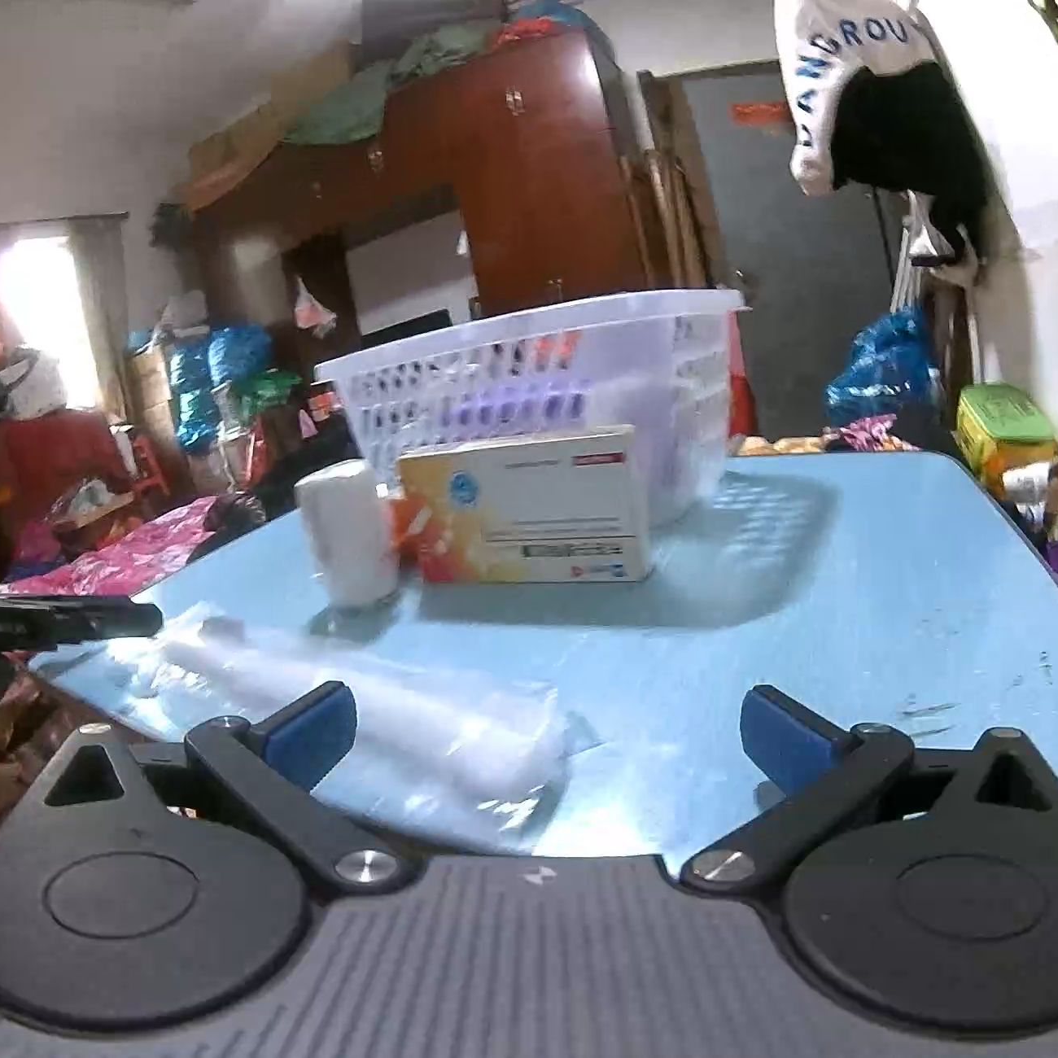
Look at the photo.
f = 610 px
The z-distance from the camera to the pale box @ 529,504 is 28.7 centimetres.
The real width of the pale box @ 529,504 is roughly 7.2 centimetres.
The distance from the camera to the basket @ 541,407 comes out to 33.2 centimetres.
Looking through the camera, the white bottle @ 346,541 is about 29.4 centimetres away.
